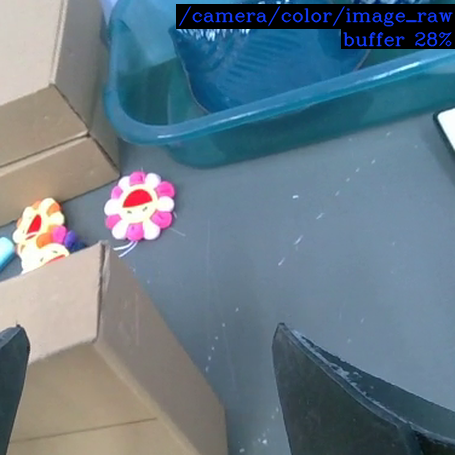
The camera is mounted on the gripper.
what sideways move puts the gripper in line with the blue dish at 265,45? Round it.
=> right 0.11 metres
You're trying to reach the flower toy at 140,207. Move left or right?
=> left
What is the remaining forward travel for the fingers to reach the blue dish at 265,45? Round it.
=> approximately 0.38 metres
